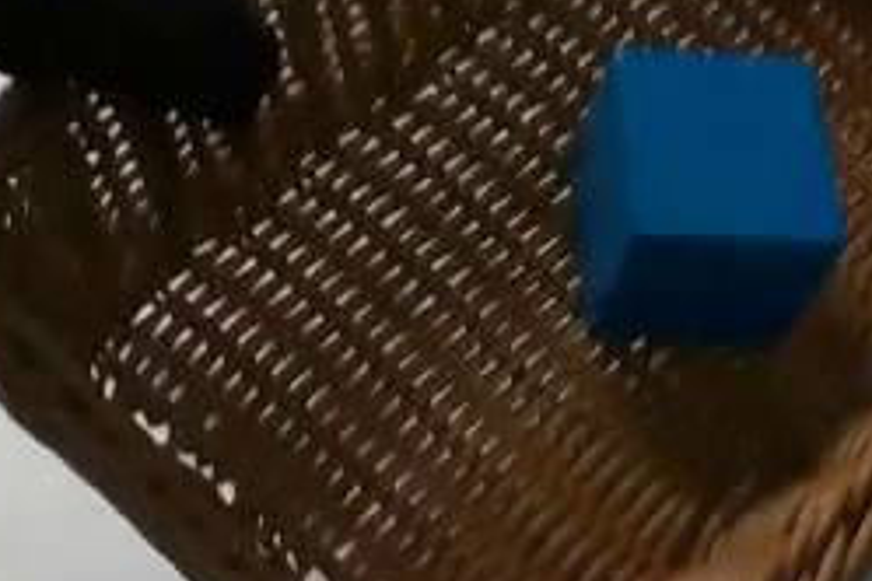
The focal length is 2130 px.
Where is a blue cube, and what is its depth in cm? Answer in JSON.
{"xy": [709, 197], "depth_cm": 49.7}
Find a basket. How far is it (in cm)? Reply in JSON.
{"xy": [513, 540], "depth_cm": 50.0}
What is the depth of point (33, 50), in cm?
42.8
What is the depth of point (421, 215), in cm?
55.0
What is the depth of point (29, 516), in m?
0.563
